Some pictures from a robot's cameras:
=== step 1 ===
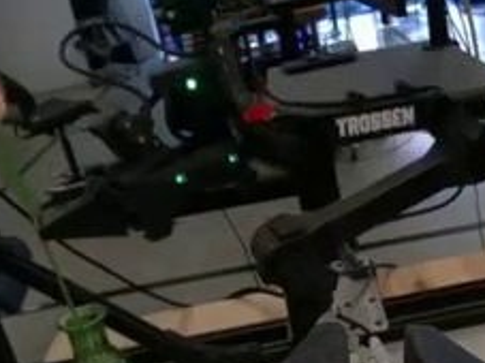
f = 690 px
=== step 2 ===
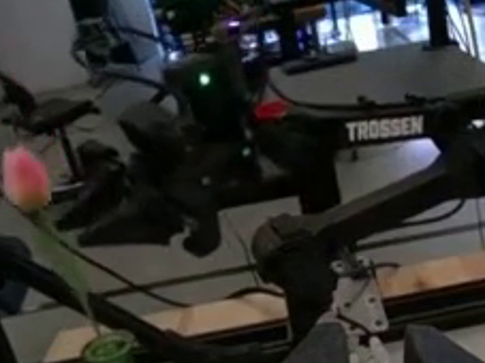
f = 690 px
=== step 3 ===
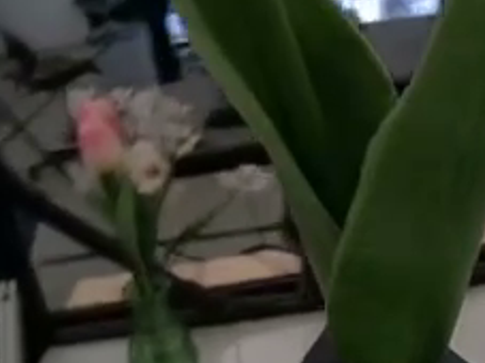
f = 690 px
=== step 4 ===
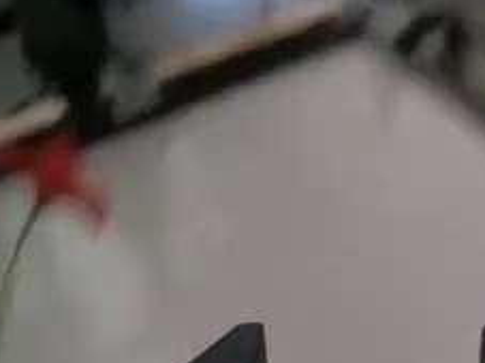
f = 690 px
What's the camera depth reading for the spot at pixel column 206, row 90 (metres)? 0.888 m
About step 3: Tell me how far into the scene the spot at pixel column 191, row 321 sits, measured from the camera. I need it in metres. 0.857 m
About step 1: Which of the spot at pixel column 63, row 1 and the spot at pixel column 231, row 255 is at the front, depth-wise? The spot at pixel column 231, row 255
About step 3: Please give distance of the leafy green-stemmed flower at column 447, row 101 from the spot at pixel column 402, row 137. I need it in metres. 0.007 m
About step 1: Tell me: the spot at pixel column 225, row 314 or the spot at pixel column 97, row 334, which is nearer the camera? The spot at pixel column 97, row 334
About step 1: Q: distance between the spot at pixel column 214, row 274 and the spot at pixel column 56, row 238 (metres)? 2.396 m
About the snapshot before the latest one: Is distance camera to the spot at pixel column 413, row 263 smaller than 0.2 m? Yes
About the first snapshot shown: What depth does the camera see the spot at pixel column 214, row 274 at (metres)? 3.045 m
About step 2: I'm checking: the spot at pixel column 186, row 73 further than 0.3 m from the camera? Yes
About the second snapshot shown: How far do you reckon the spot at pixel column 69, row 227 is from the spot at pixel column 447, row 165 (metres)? 0.393 m
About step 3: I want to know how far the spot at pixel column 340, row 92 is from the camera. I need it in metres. 0.106 m
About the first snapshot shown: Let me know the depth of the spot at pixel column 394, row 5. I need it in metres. 1.190 m
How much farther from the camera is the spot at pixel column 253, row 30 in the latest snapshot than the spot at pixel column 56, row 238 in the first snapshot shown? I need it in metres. 0.330 m
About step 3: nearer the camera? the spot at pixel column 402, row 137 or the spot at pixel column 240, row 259 The spot at pixel column 402, row 137
